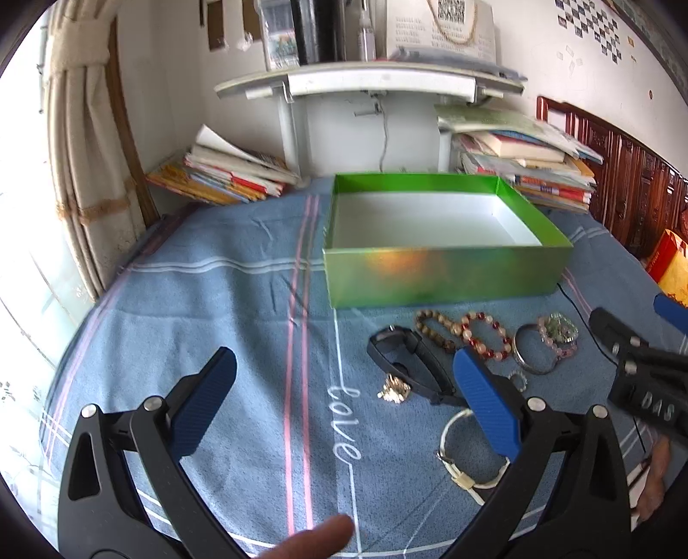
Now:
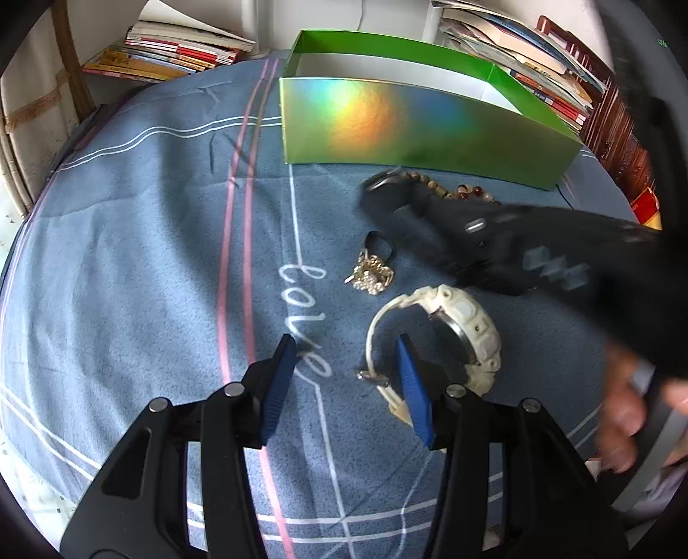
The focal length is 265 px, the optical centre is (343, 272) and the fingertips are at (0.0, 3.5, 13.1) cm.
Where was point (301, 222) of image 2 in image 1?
[343, 356]
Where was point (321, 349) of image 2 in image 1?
[354, 442]
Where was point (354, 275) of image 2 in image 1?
[383, 390]
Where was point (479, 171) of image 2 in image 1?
[484, 296]
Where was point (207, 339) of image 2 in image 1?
[276, 433]
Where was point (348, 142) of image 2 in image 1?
[376, 292]
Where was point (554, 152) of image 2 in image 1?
[551, 261]
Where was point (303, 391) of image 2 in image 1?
[341, 467]
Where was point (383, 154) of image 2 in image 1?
[404, 296]
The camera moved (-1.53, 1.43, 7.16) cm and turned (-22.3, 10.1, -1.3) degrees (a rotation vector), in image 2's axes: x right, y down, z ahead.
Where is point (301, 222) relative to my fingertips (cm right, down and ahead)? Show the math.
Match in image 1: (343, 356)
Lens distortion: too large to triangulate
Depth by eye ≈ 16.4 cm
Right of the camera = (x - centre x) × depth / focal length = (301 - 343) × 16.4 / 265 = -2.6 cm
Down from the camera = (y - centre y) × depth / focal length = (222 - 272) × 16.4 / 265 = -3.1 cm
Offset = (right, down, depth) - fingertips = (-2.6, -3.1, 16.4) - (0.0, 3.5, 13.1) = (-2.6, -6.6, 3.3) cm
Between the fingers? no
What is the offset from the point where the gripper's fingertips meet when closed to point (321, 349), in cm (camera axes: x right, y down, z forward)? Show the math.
Match in image 1: (354, 442)
Lens distortion: too large to triangulate
Depth by eye ≈ 12.8 cm
Right of the camera = (x - centre x) × depth / focal length = (321 - 343) × 12.8 / 265 = -1.1 cm
Down from the camera = (y - centre y) × depth / focal length = (349 - 272) × 12.8 / 265 = 3.7 cm
Offset = (right, down, depth) - fingertips = (-1.1, 3.7, 12.8) - (0.0, 3.5, 13.1) = (-1.1, 0.2, -0.3) cm
Between the fingers? yes
